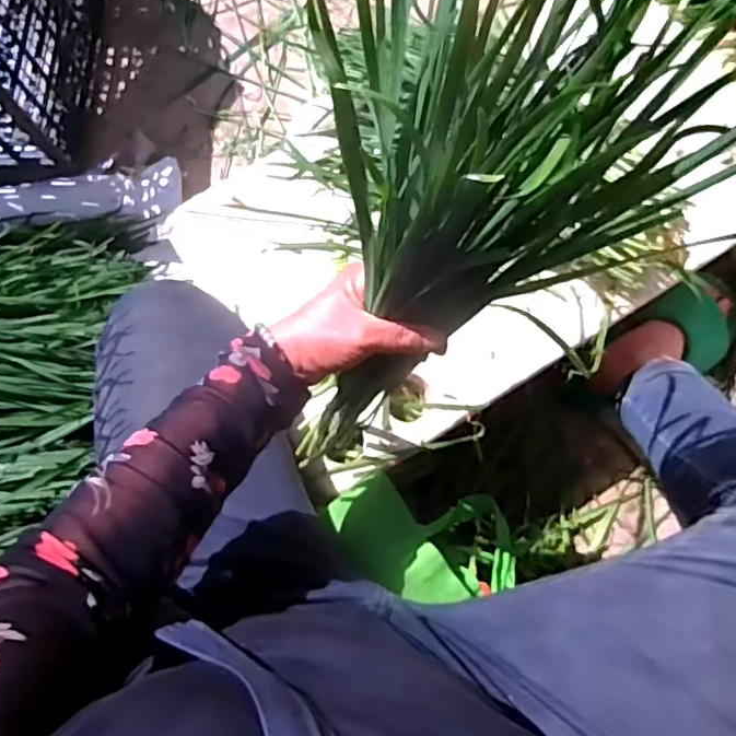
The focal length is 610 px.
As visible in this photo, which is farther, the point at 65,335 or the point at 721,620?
the point at 65,335

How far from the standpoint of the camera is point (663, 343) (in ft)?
2.54

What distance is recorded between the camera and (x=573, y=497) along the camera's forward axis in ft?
2.79

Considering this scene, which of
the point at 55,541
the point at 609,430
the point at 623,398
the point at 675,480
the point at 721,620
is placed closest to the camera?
the point at 55,541

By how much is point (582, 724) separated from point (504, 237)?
317 mm

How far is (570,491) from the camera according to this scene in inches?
33.46

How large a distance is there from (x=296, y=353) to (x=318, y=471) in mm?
241

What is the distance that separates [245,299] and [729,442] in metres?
0.47

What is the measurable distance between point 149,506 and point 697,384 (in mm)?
585

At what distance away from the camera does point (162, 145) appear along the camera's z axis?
36.01 inches

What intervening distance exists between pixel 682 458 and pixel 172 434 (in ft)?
1.52

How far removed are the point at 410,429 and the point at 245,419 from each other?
0.28 m

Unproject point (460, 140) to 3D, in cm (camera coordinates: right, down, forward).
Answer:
(4.8, -12.2, 31.5)

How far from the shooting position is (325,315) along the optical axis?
412mm

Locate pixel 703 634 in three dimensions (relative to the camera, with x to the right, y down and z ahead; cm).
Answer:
(21.4, 16.6, 45.2)

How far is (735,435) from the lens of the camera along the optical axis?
580 millimetres

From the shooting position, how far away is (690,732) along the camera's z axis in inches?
17.06

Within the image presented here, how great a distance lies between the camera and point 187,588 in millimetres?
475

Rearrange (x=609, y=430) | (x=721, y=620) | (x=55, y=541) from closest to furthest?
(x=55, y=541) → (x=721, y=620) → (x=609, y=430)

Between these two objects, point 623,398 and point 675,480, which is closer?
point 675,480

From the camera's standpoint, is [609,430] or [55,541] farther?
[609,430]

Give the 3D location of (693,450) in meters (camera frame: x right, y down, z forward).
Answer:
(0.289, 0.065, 0.601)

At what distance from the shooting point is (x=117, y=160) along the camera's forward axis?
2.970ft
